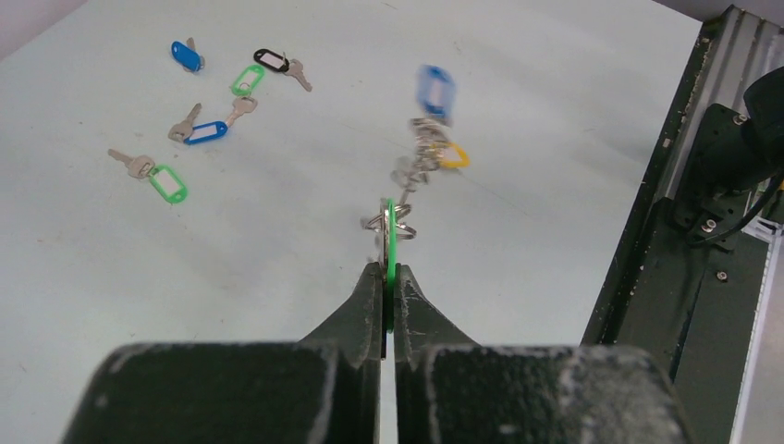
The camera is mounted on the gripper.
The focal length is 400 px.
[request] How much is the width of the blue-tagged key at (436, 85)? [millimeters] No need to be exact.
[reply] 44 millimetres
[request] How far does the camera sit from the blue-tagged key at (436, 85)? [millimeters] No need to be exact.
[reply] 490 millimetres
